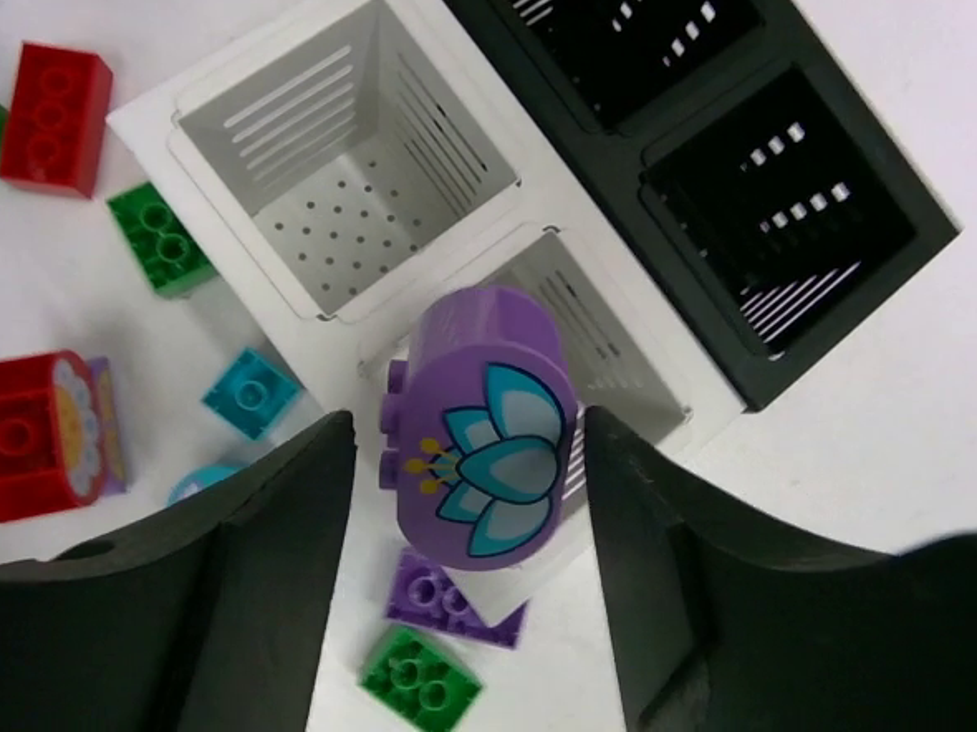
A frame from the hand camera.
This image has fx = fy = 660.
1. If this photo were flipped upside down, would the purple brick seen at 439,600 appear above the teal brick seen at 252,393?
Yes
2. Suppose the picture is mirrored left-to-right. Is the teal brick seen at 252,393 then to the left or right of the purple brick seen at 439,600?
Right
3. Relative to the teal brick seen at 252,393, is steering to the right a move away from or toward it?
Away from
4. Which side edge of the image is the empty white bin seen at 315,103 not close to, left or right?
Right
